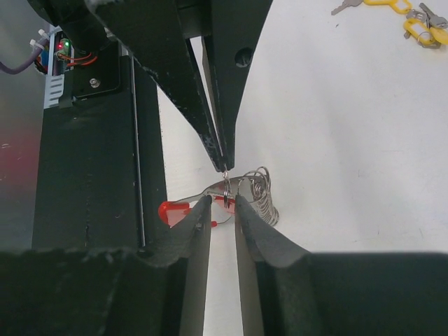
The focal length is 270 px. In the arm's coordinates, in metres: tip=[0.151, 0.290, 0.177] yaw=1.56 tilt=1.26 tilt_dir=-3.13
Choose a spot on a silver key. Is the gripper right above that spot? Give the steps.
Silver key: pixel (437, 21)
Where the gripper would land: (236, 241)
Offset right in the image ≈ 0.282 m
Offset up in the image ≈ 0.287 m
Image right, in the arm's axes = (cos(yaw), sin(yaw)) = (cos(1.56), sin(1.56)) = (0.011, 1.000)
Image up, in the arm's axes = (-sin(yaw), cos(yaw)) = (-1.000, 0.011)
Move = offset right * image right + offset up * image up = 0.282 * (0.011, 1.000) + 0.287 * (-1.000, 0.011) = (-0.284, 0.285) m
Target = tip + move = (0.151, 0.290) + (-0.284, 0.285) = (-0.133, 0.575) m
Length of the move = sqrt((-0.284)^2 + 0.285^2) = 0.402 m
Lined up (within 0.02 m)? 0.402 >= 0.02, so no
